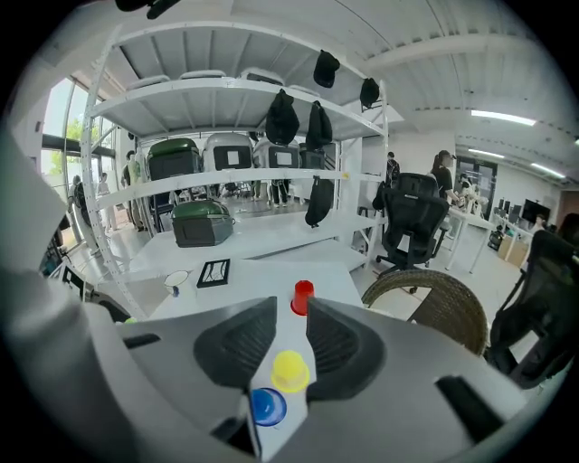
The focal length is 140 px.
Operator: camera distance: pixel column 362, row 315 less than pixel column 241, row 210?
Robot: Yes
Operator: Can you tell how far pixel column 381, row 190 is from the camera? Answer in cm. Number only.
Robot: 104.3
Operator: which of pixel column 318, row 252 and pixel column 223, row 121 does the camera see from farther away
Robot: pixel column 318, row 252
